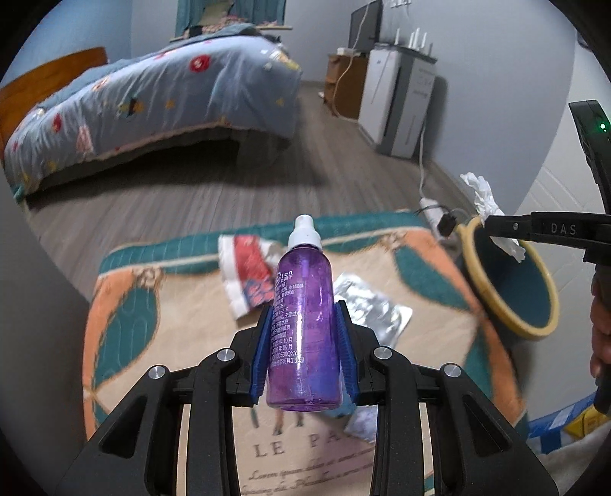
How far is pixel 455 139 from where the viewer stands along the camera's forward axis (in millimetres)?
834

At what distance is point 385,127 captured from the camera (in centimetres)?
100.9

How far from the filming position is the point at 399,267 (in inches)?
11.33

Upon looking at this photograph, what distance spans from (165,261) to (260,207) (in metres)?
0.494

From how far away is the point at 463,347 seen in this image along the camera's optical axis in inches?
8.45

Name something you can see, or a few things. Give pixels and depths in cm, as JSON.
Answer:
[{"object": "purple spray bottle", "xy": [304, 305], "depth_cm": 10.4}, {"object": "tissue", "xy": [482, 195], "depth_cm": 17.8}, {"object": "patterned mat", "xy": [185, 324], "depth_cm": 22.0}]

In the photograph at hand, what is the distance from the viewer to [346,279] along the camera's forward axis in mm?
273

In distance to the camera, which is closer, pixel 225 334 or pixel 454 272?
pixel 225 334

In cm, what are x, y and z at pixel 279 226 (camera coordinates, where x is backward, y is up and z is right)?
(-31.0, 3.3, -3.6)

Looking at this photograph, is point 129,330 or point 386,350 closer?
point 386,350

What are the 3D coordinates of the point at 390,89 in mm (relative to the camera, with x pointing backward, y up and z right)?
(-863, 764, 397)

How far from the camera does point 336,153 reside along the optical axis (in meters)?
1.048

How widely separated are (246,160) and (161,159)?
0.472 meters

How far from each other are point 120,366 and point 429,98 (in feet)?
4.563

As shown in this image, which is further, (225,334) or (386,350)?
(225,334)

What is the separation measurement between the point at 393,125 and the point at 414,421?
1.237m

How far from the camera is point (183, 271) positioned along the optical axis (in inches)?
9.99

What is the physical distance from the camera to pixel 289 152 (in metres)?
1.007
